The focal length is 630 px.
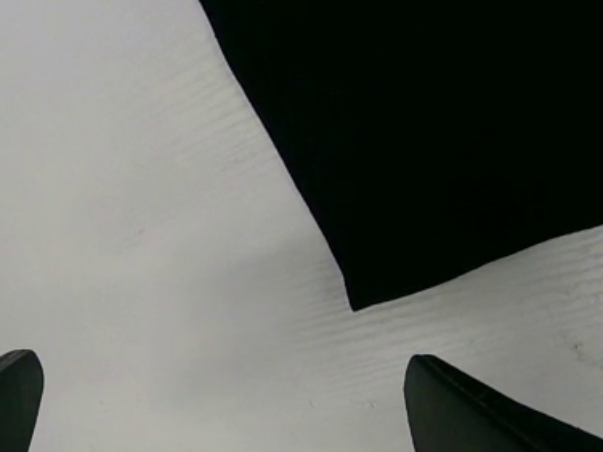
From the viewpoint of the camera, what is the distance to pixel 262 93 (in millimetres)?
222

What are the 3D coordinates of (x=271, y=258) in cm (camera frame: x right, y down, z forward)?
(-1.1, 1.3, 23.7)

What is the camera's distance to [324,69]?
0.701 ft

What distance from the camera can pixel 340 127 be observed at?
0.711 feet

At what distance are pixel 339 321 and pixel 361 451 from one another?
0.184ft

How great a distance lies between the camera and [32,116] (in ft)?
0.827

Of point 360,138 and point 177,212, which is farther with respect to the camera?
point 177,212

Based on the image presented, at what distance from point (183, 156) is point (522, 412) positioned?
167mm

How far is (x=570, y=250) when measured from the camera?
0.680 ft

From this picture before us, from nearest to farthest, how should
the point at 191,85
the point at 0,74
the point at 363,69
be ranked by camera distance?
the point at 363,69
the point at 191,85
the point at 0,74

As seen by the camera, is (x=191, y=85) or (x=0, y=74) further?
(x=0, y=74)

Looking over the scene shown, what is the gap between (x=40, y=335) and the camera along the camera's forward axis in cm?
27.8

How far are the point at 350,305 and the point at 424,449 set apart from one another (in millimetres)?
102

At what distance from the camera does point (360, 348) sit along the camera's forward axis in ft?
0.773

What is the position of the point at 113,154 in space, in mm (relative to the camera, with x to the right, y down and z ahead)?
(-74, -28, 246)

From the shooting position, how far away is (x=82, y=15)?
0.774 feet

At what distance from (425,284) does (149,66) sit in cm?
12.7

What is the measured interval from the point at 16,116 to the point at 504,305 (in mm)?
203

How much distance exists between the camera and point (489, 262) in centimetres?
21.4

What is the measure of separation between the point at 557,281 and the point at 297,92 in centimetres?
10.6

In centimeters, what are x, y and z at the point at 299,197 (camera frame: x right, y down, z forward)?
(-0.1, -1.0, 22.8)

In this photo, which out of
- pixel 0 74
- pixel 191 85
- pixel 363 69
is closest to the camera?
pixel 363 69

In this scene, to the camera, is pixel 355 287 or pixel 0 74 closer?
pixel 355 287
